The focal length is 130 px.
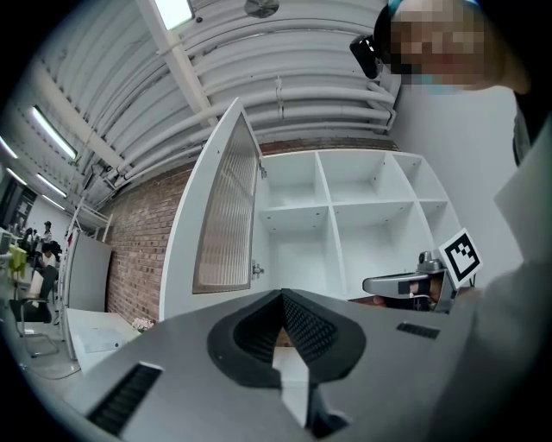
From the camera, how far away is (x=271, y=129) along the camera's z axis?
1.02m

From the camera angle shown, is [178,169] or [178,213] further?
[178,169]

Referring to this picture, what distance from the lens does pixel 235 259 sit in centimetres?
29.9

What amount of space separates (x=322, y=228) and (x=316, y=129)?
3.616 ft

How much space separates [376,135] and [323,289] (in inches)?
62.11

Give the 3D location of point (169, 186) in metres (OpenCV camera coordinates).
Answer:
(-1.202, -0.397, 1.183)

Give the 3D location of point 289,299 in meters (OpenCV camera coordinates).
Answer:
(0.010, 0.063, 0.096)

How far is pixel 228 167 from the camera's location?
303 mm

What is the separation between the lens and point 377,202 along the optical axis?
42.4 centimetres

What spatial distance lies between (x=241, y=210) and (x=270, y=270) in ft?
1.25

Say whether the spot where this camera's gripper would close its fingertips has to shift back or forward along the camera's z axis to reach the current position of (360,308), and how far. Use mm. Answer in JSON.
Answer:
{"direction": "back", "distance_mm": 47}

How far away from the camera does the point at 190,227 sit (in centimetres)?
17.4

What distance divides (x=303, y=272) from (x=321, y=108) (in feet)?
3.92

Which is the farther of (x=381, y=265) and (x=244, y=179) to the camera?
(x=381, y=265)

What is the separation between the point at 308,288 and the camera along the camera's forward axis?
0.56m

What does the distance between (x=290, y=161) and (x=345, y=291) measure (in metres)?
0.62

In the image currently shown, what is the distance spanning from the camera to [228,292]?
247 mm

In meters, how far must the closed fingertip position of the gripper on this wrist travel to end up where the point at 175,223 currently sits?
0.16

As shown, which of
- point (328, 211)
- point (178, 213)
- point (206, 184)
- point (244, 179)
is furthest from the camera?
point (328, 211)

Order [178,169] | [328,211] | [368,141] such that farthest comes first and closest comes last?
[178,169]
[368,141]
[328,211]

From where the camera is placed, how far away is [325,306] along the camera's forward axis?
74 mm

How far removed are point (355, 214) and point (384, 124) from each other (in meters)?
1.18

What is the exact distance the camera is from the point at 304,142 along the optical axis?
3.574ft

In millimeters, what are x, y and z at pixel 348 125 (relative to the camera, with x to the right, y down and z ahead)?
(640, -862, 927)

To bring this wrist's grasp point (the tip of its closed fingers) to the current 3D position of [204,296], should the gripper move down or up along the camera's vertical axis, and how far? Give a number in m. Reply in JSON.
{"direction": "down", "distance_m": 0.069}

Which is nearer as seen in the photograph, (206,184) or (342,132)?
(206,184)

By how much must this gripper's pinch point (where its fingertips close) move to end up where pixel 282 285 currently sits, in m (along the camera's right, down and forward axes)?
(0.016, 0.251, 0.475)
